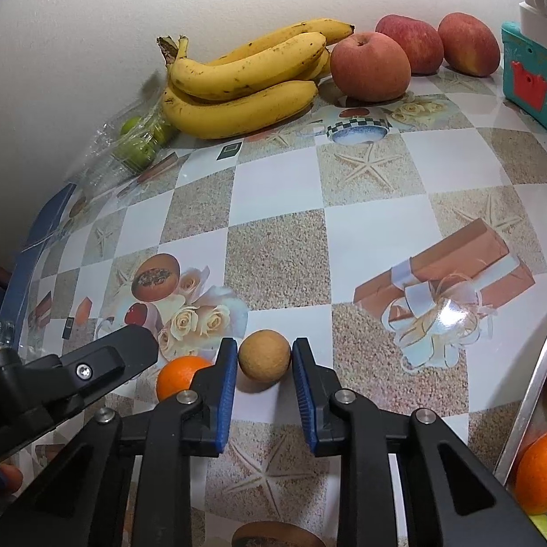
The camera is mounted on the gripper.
If the orange seen at (x=179, y=376) were picked up and set down at the small round tan fruit seen at (x=264, y=358), which way would it have moved across the image: left or right? Answer: right
The small round tan fruit seen at (x=264, y=358) narrower than 60 millimeters? (Y/N) Answer: Y.
